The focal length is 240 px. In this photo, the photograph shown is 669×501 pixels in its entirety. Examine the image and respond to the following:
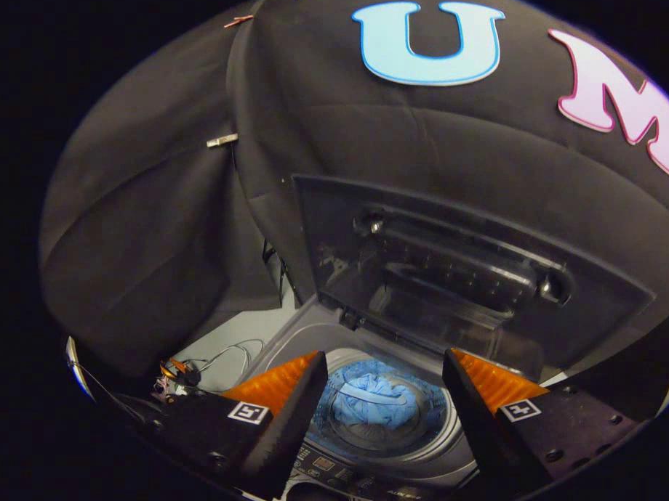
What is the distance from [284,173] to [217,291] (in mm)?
767

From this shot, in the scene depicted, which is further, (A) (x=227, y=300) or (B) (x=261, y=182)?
(A) (x=227, y=300)

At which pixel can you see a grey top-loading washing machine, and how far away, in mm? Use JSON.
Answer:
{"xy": [308, 339], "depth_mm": 325}

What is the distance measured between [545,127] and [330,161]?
20.09 inches

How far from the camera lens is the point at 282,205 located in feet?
2.779

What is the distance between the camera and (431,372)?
231mm

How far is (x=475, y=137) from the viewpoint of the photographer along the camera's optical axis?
1.099 ft

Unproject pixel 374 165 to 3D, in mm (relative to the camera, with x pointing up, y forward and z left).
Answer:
(230, 524, -84)

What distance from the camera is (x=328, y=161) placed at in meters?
0.599

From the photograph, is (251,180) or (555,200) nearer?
(555,200)

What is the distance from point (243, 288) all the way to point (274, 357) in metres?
0.975

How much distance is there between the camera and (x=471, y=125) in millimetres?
325

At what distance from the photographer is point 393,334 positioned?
0.280 meters

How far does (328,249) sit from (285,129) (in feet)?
1.782

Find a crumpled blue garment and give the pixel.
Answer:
(373, 400)

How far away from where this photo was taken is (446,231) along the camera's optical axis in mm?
173

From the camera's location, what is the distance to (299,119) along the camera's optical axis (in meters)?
0.558

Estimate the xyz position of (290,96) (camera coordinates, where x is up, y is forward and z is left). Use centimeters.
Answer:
(48.5, 51.9, 15.3)

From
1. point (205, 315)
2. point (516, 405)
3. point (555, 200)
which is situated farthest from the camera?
point (205, 315)
